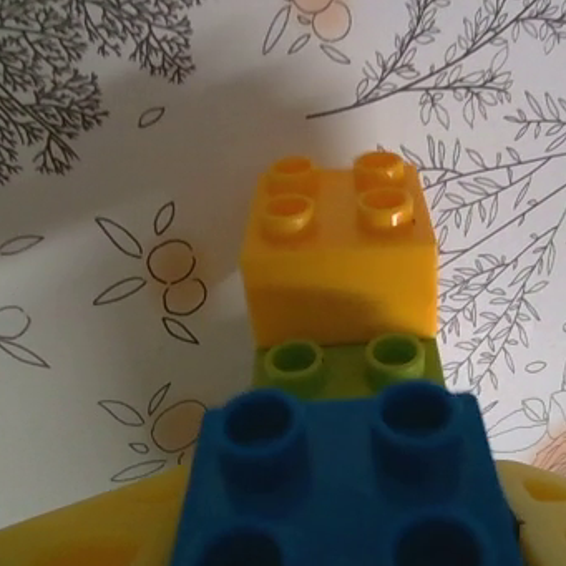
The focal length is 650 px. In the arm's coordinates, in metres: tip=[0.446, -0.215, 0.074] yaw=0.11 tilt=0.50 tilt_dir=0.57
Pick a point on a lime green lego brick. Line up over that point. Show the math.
Lime green lego brick: at (321, 372)
Spot straight below the gripper: (241, 358)
Gap right in the image ≈ -0.002 m
Gap up in the image ≈ 0.017 m, ignoring height (the point only appears below the landing spot because of the viewpoint)
Image right, in the arm's axes = (cos(yaw), sin(yaw)) = (cos(0.11), sin(0.11)) = (0.994, 0.110)
Image up, in the arm's axes = (-sin(yaw), cos(yaw)) = (-0.110, 0.994)
Move = gap right × image right + gap up × image up = -0.002 × (0.994, 0.110) + 0.017 × (-0.110, 0.994) = (-0.004, 0.017) m
New position = tip + move = (0.446, -0.215) + (-0.004, 0.017) = (0.442, -0.198) m
Length of the move = √((-0.004)² + 0.017²) = 0.017 m
Lined up before moving (within 0.02 m)? 0.017 < 0.02, so yes
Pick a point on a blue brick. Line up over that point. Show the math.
Blue brick: at (346, 525)
Spot straight below the gripper: (241, 358)
Gap right in the image ≈ -0.013 m, ignoring height (the point only appears right of the landing spot because of the viewpoint)
Gap up in the image ≈ 0.013 m, ignoring height (the point only appears below the landing spot because of the viewpoint)
Image right, in the arm's axes = (cos(yaw), sin(yaw)) = (cos(0.11), sin(0.11)) = (0.994, 0.110)
Image up, in the arm's axes = (-sin(yaw), cos(yaw)) = (-0.110, 0.994)
Move = gap right × image right + gap up × image up = -0.013 × (0.994, 0.110) + 0.013 × (-0.110, 0.994) = (-0.014, 0.011) m
New position = tip + move = (0.446, -0.215) + (-0.014, 0.011) = (0.432, -0.204) m
Length of the move = √((-0.014)² + 0.011²) = 0.018 m
Lined up before moving (within 0.02 m)? 0.018 < 0.02, so yes
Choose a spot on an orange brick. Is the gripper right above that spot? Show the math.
Orange brick: at (339, 253)
Spot straight below the gripper: (241, 358)
Gap right in the image ≈ 0.003 m
Gap up in the image ≈ 0.034 m
Image right, in the arm's axes = (cos(yaw), sin(yaw)) = (cos(0.11), sin(0.11)) = (0.994, 0.110)
Image up, in the arm's axes = (-sin(yaw), cos(yaw)) = (-0.110, 0.994)
Move = gap right × image right + gap up × image up = 0.003 × (0.994, 0.110) + 0.034 × (-0.110, 0.994) = (-0.001, 0.034) m
New position = tip + move = (0.446, -0.215) + (-0.001, 0.034) = (0.445, -0.181) m
Length of the move = √((-0.001)² + 0.034²) = 0.034 m
Lined up (within 0.02 m)? 0.034 ≥ 0.02, so no
